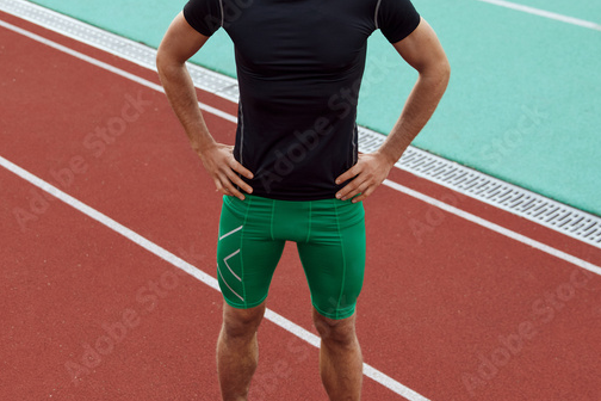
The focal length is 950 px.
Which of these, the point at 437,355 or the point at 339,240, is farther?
the point at 437,355

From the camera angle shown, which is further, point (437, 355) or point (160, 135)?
point (160, 135)

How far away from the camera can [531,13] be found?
907 centimetres

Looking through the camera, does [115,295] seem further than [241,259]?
Yes

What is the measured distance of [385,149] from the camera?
12.0 feet

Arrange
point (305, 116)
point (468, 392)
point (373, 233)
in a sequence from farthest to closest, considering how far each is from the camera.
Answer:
1. point (373, 233)
2. point (468, 392)
3. point (305, 116)

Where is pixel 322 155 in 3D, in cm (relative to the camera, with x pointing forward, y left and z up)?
(350, -8, 16)

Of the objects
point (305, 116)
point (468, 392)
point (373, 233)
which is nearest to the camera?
point (305, 116)

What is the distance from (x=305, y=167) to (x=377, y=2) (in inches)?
25.1

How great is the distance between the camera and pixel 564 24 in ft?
28.9

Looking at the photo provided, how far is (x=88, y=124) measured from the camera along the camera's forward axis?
6.92 meters

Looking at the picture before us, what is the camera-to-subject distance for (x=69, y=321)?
5.00m

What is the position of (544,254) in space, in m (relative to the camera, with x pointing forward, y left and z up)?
(5.70, -1.39, -0.31)

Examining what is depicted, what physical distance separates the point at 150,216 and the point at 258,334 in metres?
1.24

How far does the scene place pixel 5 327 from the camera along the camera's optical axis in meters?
4.94

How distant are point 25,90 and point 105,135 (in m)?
1.05

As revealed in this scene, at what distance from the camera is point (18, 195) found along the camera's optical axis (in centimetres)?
608

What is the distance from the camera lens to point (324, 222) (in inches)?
141

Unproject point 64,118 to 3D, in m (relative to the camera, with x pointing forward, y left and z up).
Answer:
(6.99, 1.76, 0.61)

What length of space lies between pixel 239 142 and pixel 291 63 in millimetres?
453

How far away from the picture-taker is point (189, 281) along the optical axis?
538 centimetres

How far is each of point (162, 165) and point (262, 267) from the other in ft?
9.60

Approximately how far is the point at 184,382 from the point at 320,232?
59.2 inches
